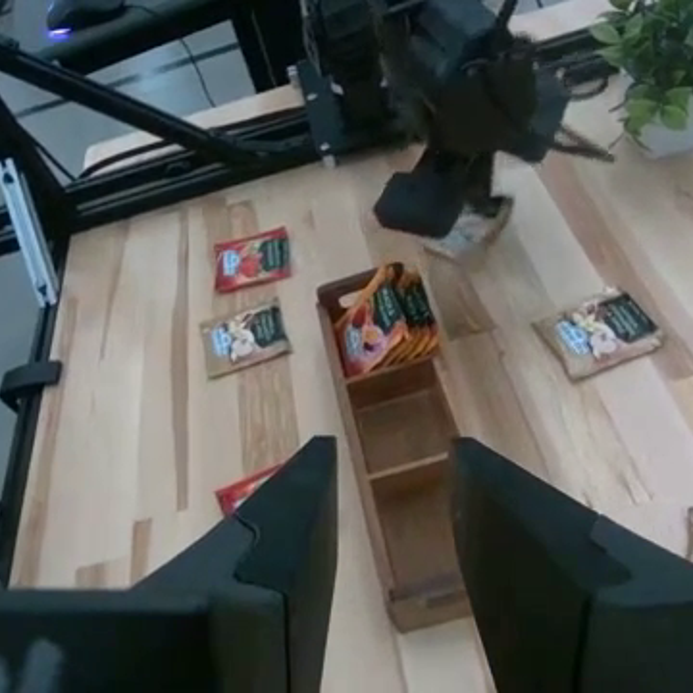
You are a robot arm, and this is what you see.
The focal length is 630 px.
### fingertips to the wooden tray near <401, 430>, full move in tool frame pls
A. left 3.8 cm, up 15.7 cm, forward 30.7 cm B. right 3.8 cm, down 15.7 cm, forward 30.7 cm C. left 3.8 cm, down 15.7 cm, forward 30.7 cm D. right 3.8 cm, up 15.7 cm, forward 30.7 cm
B. right 3.8 cm, down 15.7 cm, forward 30.7 cm

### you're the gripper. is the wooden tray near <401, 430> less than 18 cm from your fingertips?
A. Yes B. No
B. No

